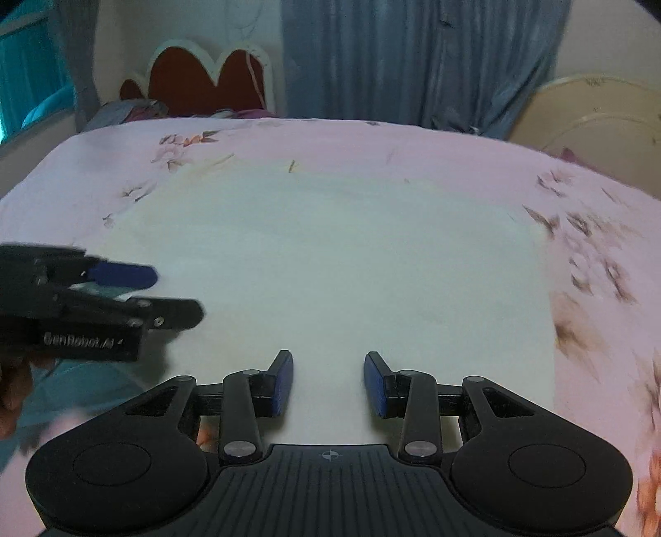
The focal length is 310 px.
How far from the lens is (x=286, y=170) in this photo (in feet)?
1.15

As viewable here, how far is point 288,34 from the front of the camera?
1.21 metres

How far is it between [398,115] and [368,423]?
1.55 metres

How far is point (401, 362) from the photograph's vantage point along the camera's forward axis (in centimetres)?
14.5

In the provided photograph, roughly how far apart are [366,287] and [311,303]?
0.126 ft

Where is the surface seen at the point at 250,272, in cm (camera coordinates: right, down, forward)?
(-6.2, -1.0, 22.4)

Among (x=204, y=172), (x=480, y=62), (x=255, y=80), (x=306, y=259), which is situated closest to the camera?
(x=306, y=259)

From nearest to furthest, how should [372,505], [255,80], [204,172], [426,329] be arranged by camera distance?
[372,505] < [426,329] < [204,172] < [255,80]

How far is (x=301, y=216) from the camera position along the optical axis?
10.94 inches

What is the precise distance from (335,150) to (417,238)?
0.694ft

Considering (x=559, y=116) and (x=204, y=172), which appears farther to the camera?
(x=559, y=116)

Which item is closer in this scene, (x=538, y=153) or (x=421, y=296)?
(x=421, y=296)

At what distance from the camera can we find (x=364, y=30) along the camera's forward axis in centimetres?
109.4

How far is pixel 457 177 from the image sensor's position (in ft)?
1.11

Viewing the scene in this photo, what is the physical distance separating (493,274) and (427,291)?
0.06m

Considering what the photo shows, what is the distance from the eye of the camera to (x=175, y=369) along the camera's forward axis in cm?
14.3

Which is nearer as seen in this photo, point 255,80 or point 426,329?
point 426,329

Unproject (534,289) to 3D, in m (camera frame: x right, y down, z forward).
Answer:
(0.151, 0.003, 0.195)

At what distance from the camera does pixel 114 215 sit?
30.5 cm

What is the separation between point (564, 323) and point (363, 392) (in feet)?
0.56

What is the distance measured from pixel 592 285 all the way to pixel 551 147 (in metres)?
1.48

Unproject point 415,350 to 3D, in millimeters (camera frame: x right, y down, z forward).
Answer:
(43, 34, 154)

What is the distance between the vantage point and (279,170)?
1.157ft
